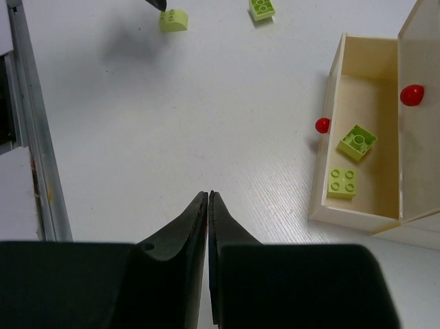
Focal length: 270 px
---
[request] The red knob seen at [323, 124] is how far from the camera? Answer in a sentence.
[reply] The red knob seen at [323, 124] has a depth from the camera of 32.2 cm.
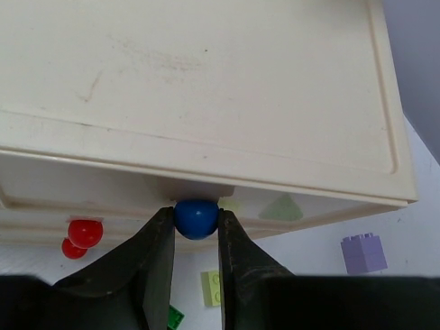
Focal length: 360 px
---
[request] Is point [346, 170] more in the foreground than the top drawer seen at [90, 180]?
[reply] Nope
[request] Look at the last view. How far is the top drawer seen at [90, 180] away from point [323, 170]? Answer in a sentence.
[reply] In the real scene, the top drawer seen at [90, 180] and point [323, 170] are separated by 8.0 cm, point to point.
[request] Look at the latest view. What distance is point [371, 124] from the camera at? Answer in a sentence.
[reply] As far as I can tell, point [371, 124] is 14.7 cm from the camera.
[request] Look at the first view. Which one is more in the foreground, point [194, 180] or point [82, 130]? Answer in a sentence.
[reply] The nearer to the camera, of point [194, 180] and point [82, 130], is point [194, 180].
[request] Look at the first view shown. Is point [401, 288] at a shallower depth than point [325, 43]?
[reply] Yep
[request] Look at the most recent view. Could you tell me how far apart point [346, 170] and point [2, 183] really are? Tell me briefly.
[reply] The 3D distance between point [346, 170] and point [2, 183] comes to 12.1 cm.
